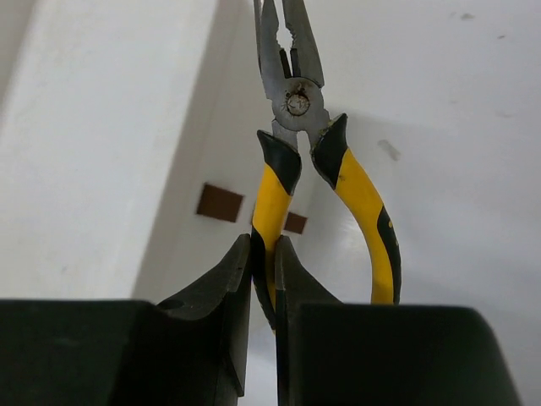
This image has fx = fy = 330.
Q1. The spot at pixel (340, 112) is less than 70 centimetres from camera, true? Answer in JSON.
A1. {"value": true}

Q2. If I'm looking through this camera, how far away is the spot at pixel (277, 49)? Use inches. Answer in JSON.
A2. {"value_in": 4.7}

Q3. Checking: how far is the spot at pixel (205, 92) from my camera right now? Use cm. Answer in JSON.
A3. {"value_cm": 17.8}

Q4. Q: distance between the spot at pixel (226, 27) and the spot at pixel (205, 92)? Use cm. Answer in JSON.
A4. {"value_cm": 3.8}

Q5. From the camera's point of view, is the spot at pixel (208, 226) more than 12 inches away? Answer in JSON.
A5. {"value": false}

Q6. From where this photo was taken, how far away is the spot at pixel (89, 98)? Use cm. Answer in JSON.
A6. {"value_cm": 21.1}

